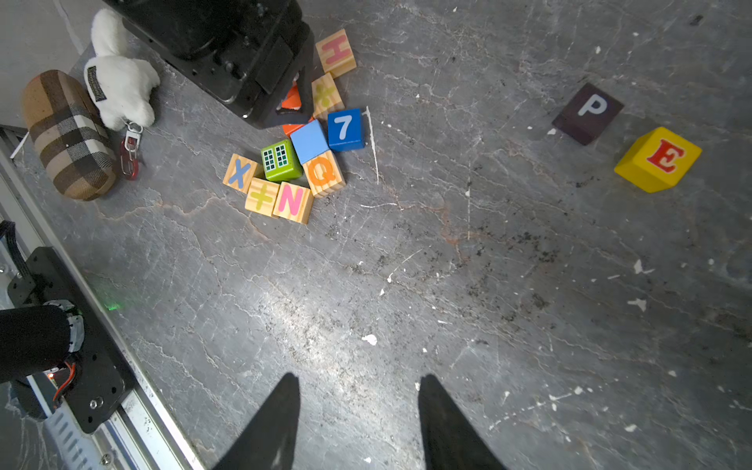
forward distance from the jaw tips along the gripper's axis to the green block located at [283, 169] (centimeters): 17.2
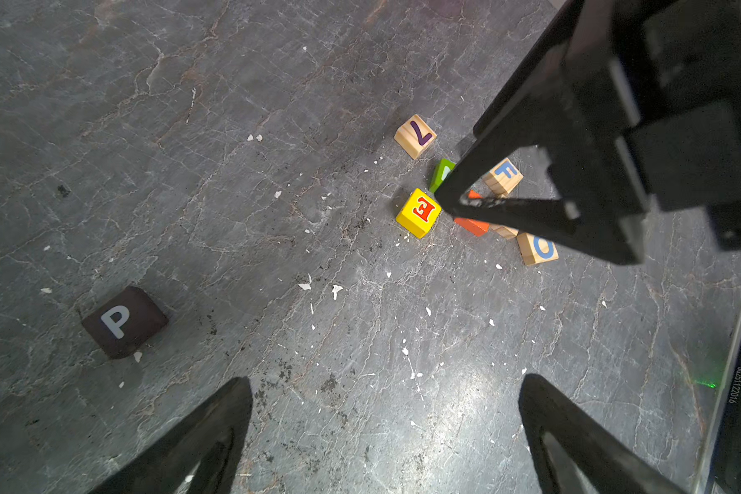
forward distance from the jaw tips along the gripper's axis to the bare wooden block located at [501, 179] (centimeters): 21.5
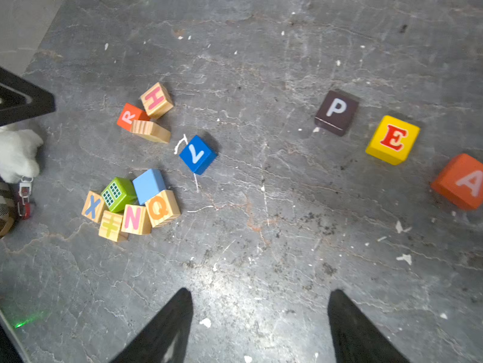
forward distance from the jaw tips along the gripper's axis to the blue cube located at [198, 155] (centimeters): 14.5
